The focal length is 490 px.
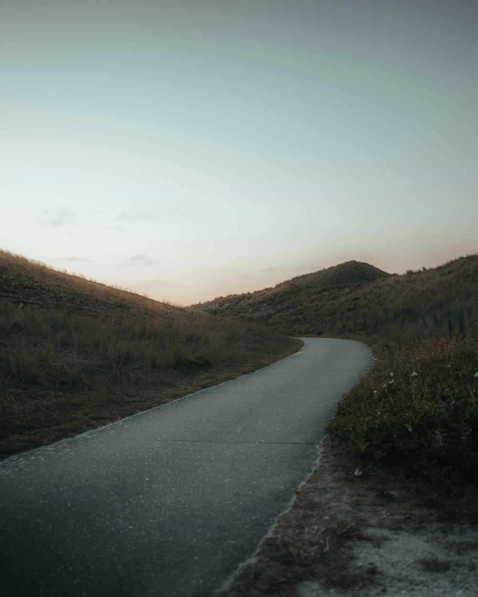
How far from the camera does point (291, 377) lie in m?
12.2

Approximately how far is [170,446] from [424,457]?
290 centimetres

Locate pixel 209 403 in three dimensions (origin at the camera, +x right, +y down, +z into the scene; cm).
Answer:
(-53, 188, 870)

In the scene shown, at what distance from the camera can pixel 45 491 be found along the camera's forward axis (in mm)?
4344

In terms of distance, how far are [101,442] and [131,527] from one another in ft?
8.83

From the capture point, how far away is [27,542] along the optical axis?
3.36 meters

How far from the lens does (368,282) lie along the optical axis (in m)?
60.4

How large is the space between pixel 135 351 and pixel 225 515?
31.7 ft

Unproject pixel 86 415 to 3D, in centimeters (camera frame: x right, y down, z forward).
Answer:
(-242, 185, 772)

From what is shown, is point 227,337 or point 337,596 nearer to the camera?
point 337,596

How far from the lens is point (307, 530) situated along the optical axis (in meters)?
3.45

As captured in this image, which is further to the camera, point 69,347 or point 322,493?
point 69,347

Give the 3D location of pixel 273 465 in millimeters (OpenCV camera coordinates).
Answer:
(355, 1711, 4992)

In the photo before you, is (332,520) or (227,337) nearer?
(332,520)

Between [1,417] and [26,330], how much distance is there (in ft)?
21.9

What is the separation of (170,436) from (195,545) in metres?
3.10

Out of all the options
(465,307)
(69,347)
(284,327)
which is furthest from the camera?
(284,327)

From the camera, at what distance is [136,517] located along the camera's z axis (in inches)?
148

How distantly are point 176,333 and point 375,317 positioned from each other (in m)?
22.6

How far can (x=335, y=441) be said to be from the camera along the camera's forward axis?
222 inches

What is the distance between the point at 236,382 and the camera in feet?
38.2

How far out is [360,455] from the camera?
4930mm

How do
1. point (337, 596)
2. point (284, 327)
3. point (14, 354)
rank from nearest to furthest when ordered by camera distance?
point (337, 596) → point (14, 354) → point (284, 327)
